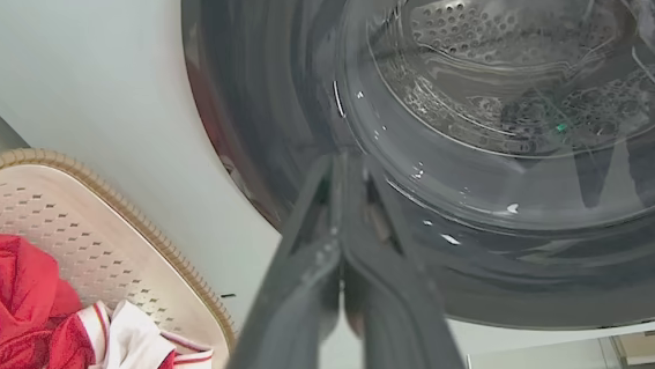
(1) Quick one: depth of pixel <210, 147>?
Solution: about 48.1 cm
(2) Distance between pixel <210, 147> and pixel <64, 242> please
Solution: about 14.7 cm
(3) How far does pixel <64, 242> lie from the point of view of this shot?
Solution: about 47.8 cm
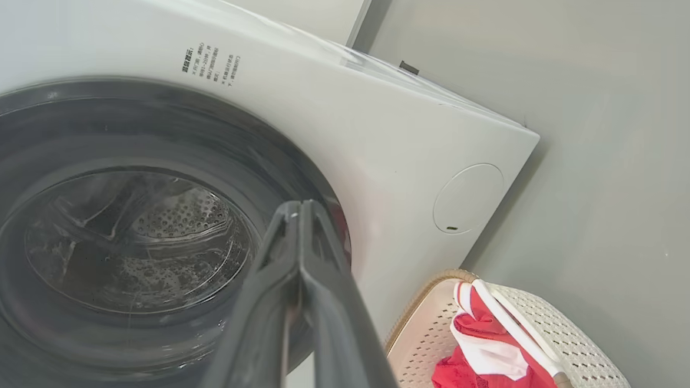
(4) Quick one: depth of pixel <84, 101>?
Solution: about 31.8 cm
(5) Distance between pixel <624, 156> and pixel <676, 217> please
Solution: about 9.2 cm
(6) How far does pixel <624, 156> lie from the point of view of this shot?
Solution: about 47.1 cm
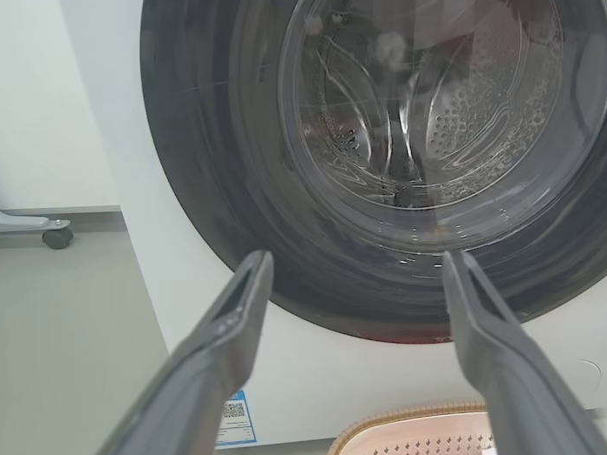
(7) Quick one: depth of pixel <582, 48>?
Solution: about 36.2 cm
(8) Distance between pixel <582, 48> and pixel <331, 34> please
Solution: about 23.0 cm
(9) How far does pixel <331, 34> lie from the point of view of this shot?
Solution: about 36.4 cm
